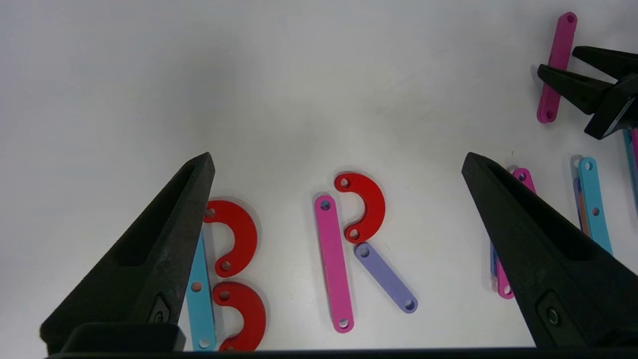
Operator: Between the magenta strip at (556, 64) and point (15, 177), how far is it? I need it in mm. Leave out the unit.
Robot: 547
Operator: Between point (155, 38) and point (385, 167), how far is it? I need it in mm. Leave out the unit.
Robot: 252
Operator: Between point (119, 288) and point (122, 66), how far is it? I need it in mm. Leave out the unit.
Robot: 292
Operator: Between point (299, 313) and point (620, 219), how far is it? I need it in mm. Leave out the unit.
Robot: 373
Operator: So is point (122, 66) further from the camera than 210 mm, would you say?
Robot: Yep
